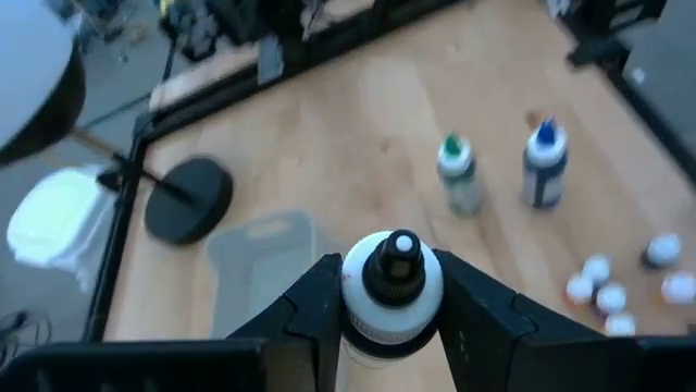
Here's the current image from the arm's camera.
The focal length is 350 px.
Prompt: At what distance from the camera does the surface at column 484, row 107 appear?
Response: approximately 44.1cm

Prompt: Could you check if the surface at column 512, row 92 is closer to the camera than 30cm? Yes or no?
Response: no

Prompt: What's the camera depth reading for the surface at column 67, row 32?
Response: approximately 32.8cm

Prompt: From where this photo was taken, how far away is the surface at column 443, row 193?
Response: approximately 40.7cm

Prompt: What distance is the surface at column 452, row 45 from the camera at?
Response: approximately 51.3cm

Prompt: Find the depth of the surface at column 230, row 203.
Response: approximately 53.2cm

